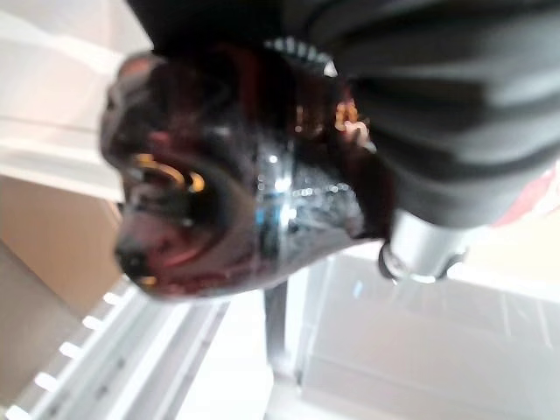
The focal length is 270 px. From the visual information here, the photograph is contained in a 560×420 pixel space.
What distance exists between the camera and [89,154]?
0.280 meters

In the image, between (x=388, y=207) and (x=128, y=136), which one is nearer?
(x=128, y=136)

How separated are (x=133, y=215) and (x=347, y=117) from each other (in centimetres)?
6.8

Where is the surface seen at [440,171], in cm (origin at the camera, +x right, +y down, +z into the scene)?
(3.4, -1.2, 6.1)

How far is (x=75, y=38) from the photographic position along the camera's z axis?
0.207 metres

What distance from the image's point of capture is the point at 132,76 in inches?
2.76

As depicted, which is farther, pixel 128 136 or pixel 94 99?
pixel 94 99

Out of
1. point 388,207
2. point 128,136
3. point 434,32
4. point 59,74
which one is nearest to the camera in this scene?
point 434,32

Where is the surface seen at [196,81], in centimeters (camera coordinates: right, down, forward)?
(-2.4, -3.9, 7.5)

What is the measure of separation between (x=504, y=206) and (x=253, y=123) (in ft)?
0.230

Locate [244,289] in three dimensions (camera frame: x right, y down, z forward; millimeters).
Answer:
(-14, 22, 93)

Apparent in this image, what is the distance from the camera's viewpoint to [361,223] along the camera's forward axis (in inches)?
3.65

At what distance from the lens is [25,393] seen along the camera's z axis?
225 mm

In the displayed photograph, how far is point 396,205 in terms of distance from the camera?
0.083 meters

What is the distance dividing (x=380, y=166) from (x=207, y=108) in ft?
0.182

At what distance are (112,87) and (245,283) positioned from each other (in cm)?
6.7

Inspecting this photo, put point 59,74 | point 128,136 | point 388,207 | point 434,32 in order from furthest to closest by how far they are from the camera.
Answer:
1. point 59,74
2. point 388,207
3. point 128,136
4. point 434,32

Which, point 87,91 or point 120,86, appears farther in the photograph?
point 87,91

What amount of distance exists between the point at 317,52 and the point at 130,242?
71 millimetres

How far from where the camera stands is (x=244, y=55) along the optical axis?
7.3 centimetres

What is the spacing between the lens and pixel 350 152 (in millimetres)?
89

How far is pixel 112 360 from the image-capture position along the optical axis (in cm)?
23.5

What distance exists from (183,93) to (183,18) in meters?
0.017
